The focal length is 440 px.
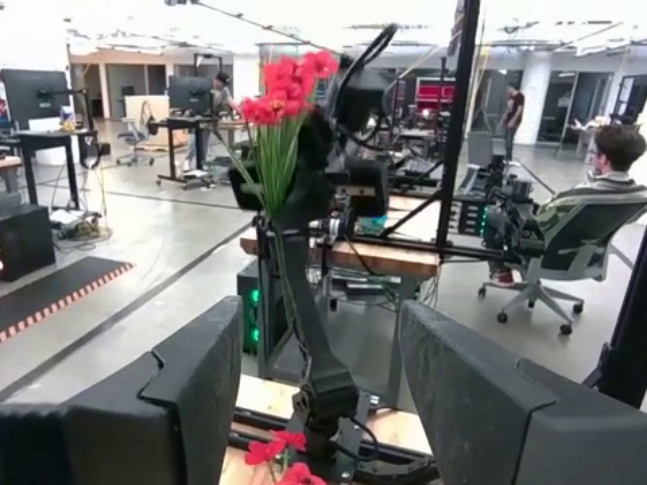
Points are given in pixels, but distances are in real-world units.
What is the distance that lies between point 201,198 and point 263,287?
3.69 m

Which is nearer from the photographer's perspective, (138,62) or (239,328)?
(239,328)

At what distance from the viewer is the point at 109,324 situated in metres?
2.57

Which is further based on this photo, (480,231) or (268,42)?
(268,42)

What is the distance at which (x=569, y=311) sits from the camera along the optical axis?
3.06m

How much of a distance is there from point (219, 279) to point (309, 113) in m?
2.93

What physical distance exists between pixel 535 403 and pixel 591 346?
3.12m

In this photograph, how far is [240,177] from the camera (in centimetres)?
51.3

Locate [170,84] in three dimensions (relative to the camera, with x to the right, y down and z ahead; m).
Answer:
(-1.862, -1.923, 5.165)

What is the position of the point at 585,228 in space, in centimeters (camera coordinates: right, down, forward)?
(140.0, -7.6, 245.2)

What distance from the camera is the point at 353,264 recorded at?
1679 mm

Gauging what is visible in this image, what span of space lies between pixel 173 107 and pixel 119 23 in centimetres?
107.2

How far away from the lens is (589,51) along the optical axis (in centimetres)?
494.4

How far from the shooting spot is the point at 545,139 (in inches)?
209.89

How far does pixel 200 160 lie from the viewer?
5.72 meters

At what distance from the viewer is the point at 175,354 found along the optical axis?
0.07 m

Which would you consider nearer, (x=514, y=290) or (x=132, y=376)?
(x=132, y=376)

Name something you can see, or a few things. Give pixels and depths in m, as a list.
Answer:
- red blooms [286, 81]: 0.409 m
